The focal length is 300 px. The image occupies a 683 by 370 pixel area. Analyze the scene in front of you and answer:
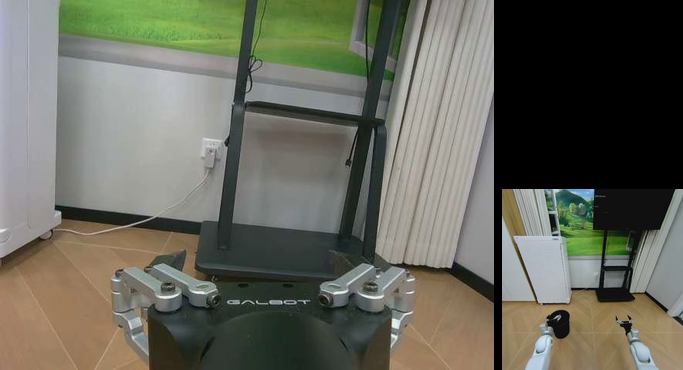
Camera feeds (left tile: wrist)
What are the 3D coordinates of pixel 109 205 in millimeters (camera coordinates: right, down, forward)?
(-596, 79, 1342)

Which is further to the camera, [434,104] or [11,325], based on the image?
[434,104]

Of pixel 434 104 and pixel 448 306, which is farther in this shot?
pixel 434 104

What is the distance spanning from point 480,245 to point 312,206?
2.208ft

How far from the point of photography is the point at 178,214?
136.0 cm

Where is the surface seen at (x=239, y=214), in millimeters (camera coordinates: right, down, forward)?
(-16, 118, 1364)

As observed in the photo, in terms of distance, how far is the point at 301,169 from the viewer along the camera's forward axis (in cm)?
134.2

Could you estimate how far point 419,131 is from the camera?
1176 mm

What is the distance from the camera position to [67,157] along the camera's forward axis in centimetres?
129.5

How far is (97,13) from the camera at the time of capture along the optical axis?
1.189 meters

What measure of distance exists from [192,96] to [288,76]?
40.9cm

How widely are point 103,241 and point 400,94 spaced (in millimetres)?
1284

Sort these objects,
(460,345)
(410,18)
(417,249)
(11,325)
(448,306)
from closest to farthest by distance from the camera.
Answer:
(11,325) < (460,345) < (448,306) < (410,18) < (417,249)

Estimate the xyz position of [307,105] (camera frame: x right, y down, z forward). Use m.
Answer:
(0.278, -0.352, 1.285)

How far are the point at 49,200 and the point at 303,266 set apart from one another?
0.902m

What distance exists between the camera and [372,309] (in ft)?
0.449

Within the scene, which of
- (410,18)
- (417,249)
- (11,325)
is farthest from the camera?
(417,249)

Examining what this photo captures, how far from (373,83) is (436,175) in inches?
17.72

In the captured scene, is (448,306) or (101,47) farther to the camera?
(101,47)

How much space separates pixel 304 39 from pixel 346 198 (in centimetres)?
68.4

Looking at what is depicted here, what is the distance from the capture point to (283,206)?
4.493ft

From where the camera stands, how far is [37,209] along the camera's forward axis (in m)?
0.983

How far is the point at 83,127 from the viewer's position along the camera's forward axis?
1.272 meters
